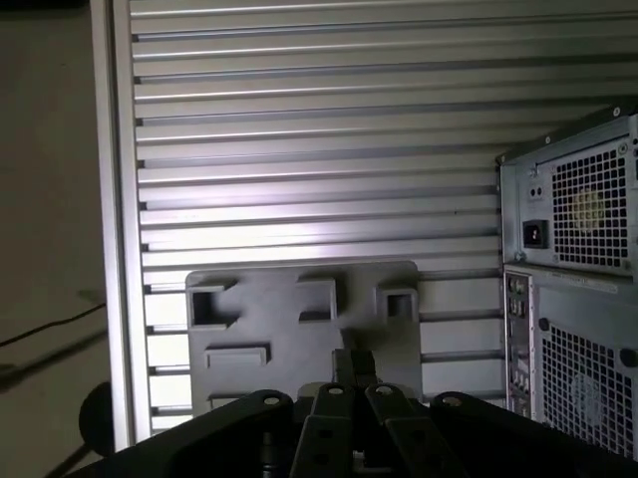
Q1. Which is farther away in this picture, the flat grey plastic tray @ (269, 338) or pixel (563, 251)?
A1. the flat grey plastic tray @ (269, 338)

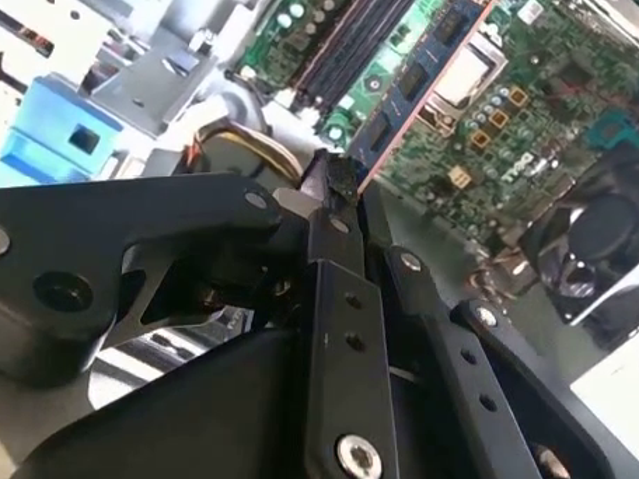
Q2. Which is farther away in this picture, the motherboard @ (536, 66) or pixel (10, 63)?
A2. the motherboard @ (536, 66)

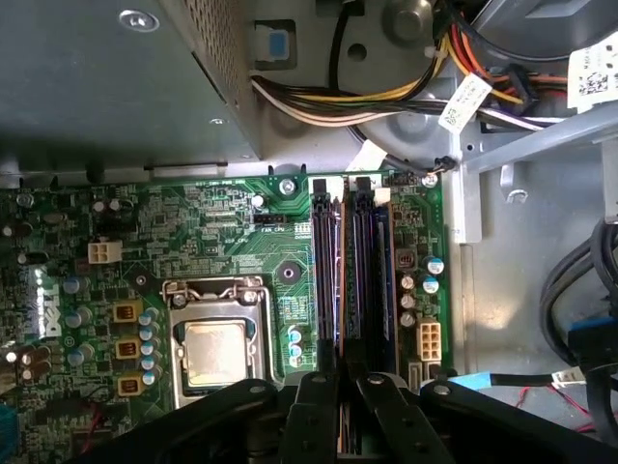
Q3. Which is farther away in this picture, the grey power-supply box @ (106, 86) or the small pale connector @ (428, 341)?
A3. the small pale connector

